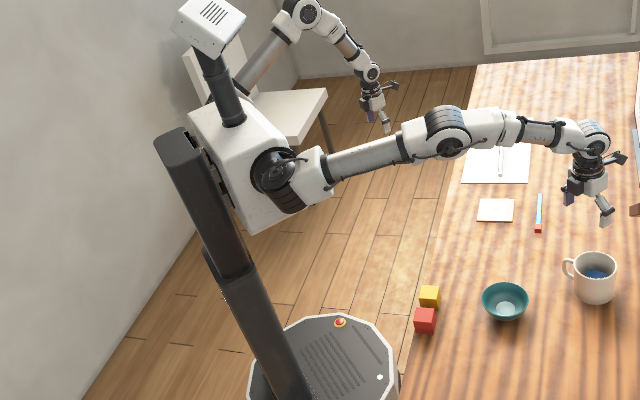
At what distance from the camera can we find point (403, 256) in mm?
2791

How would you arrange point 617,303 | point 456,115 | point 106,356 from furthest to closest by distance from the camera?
point 106,356 > point 617,303 > point 456,115

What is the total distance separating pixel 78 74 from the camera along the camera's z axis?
2.566 metres

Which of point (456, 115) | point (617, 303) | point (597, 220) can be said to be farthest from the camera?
point (597, 220)

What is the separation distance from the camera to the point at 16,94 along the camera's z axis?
7.470ft

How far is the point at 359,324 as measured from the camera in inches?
86.86

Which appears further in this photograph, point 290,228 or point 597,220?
point 290,228

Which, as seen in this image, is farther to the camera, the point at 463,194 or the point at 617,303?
the point at 463,194

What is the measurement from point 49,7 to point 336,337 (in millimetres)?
1830

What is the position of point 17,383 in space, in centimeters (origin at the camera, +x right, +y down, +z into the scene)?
(-122.2, 74.1, 229.4)

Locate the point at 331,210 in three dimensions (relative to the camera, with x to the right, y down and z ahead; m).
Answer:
(0.065, 0.059, 3.216)

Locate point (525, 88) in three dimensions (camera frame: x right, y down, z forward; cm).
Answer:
(84.9, -46.1, 234.8)

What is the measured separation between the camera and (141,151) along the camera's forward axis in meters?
2.952

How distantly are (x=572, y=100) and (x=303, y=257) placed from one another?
1.482 meters

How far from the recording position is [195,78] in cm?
291.9

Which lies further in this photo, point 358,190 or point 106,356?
point 358,190

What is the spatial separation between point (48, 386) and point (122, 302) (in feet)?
1.725

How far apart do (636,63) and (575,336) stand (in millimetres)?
1402

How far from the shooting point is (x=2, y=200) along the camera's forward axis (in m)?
2.225

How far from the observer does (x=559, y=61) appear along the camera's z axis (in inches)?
96.31

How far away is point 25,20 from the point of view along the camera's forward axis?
2311mm

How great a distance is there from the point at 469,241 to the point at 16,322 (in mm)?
1804

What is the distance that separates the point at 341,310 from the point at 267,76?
7.131ft
